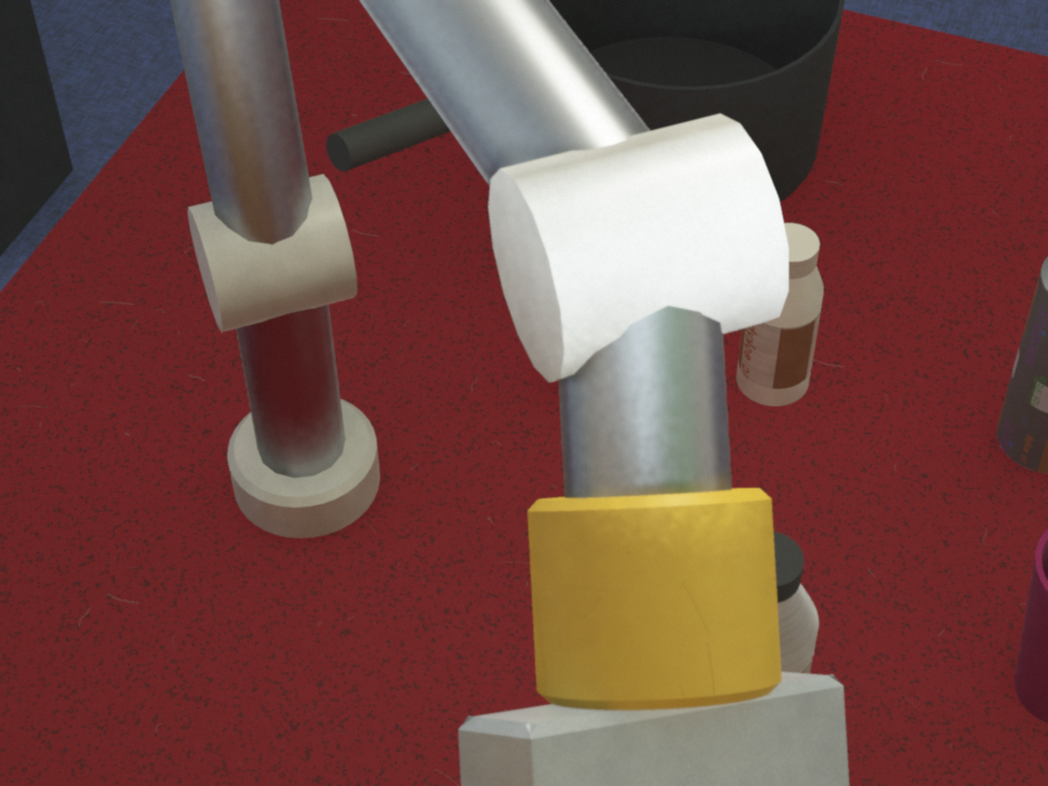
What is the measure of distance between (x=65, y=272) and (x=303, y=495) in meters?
0.265

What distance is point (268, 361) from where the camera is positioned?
36.22 inches

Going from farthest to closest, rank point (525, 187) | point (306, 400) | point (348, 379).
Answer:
point (348, 379) → point (306, 400) → point (525, 187)

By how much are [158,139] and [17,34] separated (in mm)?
795

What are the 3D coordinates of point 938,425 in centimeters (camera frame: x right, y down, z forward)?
(23.6, 1.9, 105.4)

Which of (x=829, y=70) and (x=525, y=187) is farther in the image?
(x=829, y=70)

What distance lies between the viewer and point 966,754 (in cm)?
91.3

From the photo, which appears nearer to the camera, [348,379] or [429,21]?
[429,21]

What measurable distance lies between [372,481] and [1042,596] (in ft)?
1.174

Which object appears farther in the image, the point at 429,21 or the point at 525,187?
the point at 429,21

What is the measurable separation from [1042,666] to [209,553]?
1.428ft

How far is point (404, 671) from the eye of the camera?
947mm

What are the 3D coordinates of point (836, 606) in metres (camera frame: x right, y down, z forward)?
(0.164, 0.112, 0.972)

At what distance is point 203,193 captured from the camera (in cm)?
118.8

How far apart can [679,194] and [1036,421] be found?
556 millimetres

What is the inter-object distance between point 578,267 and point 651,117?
2.031ft

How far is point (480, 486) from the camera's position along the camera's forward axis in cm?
102.7

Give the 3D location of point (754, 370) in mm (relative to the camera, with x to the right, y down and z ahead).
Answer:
(131, -13, 1049)

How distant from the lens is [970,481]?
40.41 inches

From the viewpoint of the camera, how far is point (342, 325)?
111.0cm

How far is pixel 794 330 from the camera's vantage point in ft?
3.338

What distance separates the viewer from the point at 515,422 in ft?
3.470

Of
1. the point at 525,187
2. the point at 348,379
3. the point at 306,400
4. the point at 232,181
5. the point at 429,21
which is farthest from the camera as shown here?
the point at 348,379
